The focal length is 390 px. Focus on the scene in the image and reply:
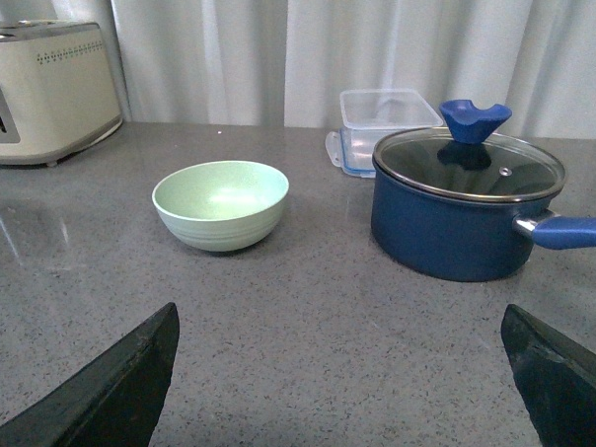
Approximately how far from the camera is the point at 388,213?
0.362 m

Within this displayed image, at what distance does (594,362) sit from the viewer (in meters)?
0.076

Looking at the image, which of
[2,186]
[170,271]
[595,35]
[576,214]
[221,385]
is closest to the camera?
[221,385]

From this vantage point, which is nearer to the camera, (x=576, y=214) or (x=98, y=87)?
(x=576, y=214)

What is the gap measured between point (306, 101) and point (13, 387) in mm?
608

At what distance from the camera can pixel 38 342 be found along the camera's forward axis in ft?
0.959

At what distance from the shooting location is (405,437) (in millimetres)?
226

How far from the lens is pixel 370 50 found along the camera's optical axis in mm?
677

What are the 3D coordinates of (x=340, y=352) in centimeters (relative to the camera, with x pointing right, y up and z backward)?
(3.1, -9.3, -28.1)

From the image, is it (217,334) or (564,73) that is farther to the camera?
(564,73)

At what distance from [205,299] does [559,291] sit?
30.5 centimetres

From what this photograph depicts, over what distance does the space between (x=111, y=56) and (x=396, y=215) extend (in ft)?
2.072

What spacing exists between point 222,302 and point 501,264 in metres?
0.241

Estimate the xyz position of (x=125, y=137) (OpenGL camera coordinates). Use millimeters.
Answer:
(-309, 154, -704)

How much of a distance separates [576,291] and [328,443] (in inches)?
10.23

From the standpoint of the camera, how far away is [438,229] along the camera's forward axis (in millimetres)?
325

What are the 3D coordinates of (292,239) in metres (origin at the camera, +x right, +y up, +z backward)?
(-0.006, -0.016, -0.411)

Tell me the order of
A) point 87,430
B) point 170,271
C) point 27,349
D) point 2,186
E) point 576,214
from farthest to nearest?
1. point 2,186
2. point 576,214
3. point 170,271
4. point 27,349
5. point 87,430

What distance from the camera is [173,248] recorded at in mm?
398

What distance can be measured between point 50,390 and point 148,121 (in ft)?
2.070

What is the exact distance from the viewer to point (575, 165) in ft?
1.917

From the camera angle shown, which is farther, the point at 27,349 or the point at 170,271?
the point at 170,271

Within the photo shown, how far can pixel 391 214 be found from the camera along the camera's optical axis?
14.12 inches
